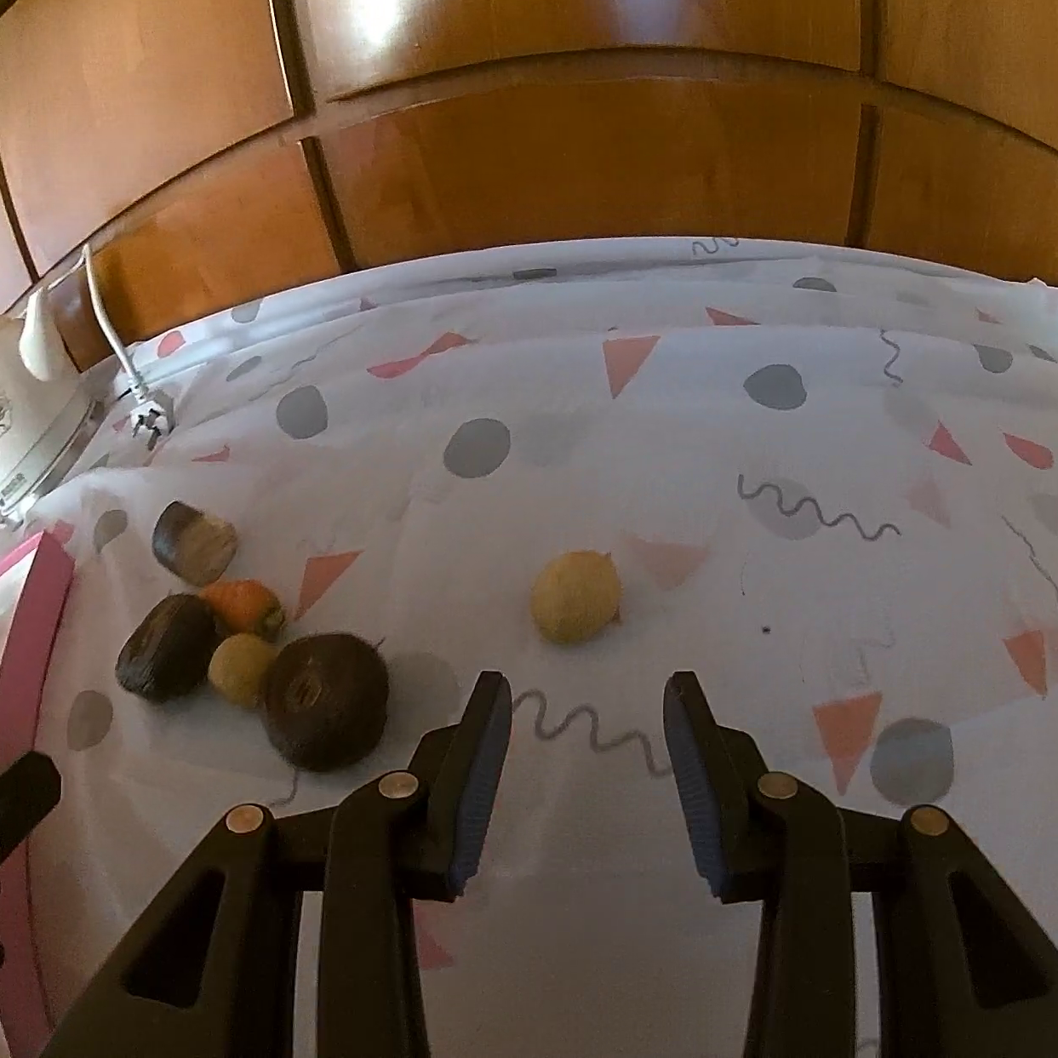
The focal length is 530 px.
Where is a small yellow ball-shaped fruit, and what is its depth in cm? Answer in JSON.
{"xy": [576, 595], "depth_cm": 15.3}
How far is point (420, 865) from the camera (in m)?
0.061
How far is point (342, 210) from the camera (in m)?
0.293
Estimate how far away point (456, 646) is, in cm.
16.3
